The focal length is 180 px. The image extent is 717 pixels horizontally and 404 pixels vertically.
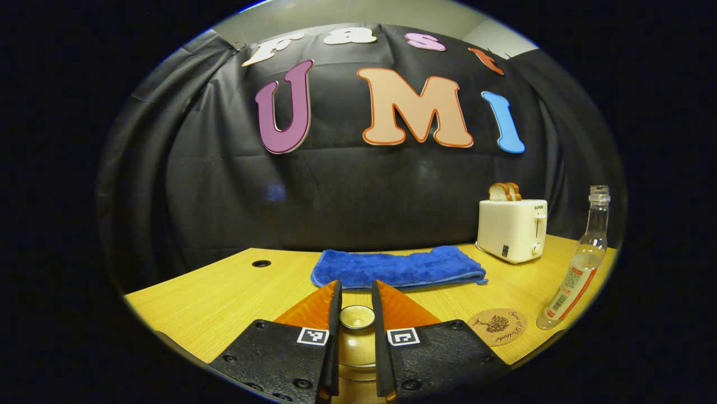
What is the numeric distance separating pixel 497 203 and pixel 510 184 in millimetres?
70

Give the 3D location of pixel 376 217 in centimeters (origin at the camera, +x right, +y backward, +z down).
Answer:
(5.3, -48.5, 3.5)

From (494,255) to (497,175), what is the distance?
0.29 meters

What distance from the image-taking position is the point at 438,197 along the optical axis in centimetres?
46.2

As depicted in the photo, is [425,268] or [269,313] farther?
[425,268]

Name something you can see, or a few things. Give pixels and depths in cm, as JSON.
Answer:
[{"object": "teacup lid", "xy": [357, 317], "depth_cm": 10.8}]

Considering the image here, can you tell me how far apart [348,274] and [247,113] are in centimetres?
65.4

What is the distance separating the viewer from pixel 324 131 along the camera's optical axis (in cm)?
45.7

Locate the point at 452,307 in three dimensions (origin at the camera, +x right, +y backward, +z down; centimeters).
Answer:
(14.1, -19.7, 17.0)

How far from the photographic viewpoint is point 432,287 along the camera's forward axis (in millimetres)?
272

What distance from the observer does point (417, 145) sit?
0.45m

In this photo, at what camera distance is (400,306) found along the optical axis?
4.20 inches

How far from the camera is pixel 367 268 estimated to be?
0.31m

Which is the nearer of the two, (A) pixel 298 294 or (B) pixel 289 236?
(A) pixel 298 294

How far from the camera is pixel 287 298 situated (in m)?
0.25

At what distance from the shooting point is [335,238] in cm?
50.5

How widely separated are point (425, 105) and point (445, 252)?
17.94 inches

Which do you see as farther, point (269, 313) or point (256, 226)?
point (256, 226)
